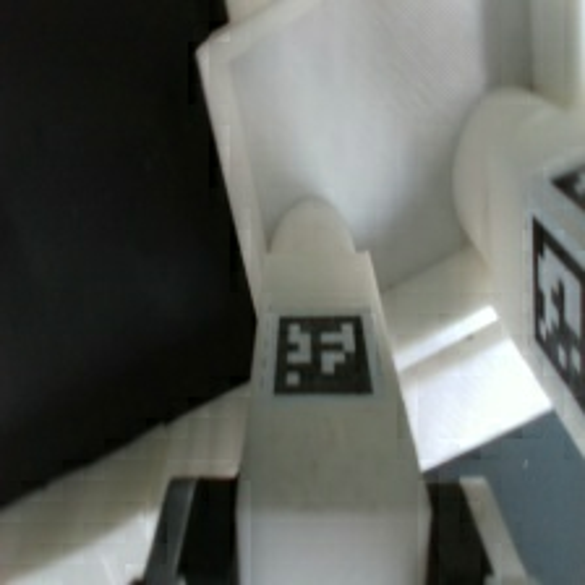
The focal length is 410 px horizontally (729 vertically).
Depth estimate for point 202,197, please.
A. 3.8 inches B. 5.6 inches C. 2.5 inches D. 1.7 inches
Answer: B. 5.6 inches
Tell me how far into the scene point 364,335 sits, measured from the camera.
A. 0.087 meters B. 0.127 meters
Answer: A. 0.087 meters
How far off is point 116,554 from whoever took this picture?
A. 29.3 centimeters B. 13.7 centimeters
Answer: B. 13.7 centimeters
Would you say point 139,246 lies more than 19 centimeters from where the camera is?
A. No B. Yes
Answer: A. No
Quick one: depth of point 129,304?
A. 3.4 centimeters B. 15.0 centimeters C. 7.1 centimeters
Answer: B. 15.0 centimeters
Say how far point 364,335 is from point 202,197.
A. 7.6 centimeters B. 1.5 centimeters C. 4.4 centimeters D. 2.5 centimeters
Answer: A. 7.6 centimeters
